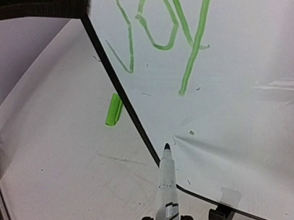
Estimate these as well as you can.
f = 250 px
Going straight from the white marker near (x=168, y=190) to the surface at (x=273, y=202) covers 0.085 metres.
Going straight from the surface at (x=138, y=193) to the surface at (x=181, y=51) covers 0.197 metres.
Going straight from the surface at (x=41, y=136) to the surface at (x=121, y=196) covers 0.187 metres.
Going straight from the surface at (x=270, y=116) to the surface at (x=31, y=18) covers 0.519 metres.
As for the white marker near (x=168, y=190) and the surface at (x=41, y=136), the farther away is the surface at (x=41, y=136).
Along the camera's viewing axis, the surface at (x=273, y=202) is 0.143 metres out.
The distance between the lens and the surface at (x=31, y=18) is 0.469 metres.
